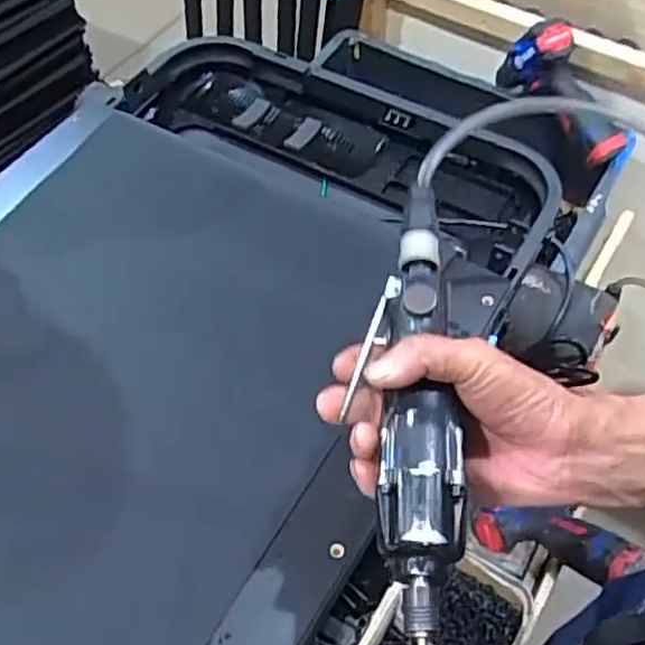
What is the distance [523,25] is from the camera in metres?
1.091

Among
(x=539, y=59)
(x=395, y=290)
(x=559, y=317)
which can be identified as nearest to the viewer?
(x=395, y=290)

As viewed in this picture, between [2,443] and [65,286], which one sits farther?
[65,286]

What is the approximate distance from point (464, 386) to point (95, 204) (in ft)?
1.402

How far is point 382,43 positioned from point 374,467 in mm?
923

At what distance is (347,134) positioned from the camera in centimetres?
85.2

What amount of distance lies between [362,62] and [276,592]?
910 millimetres

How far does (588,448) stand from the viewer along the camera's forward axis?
14.94 inches

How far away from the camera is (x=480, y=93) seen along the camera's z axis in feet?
3.682

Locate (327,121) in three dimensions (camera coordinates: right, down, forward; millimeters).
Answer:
(6, -232, 861)

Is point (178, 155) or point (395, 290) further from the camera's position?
point (178, 155)

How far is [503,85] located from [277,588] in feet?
2.844

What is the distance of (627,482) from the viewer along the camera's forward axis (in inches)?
15.15

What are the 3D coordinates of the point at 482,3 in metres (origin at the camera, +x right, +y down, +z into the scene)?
(0.235, -0.468, 1.097)

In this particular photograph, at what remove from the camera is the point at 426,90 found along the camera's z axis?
3.810ft

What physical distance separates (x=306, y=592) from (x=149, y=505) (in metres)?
0.139

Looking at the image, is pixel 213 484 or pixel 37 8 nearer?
pixel 213 484

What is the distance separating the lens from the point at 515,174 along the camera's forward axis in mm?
783

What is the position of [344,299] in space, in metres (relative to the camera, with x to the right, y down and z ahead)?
(0.020, -0.021, 0.670)

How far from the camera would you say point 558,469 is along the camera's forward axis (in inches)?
14.99

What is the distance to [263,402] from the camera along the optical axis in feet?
2.012

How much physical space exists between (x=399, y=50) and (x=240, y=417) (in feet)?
2.541

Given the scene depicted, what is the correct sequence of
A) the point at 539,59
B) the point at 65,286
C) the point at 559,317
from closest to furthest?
the point at 65,286, the point at 559,317, the point at 539,59
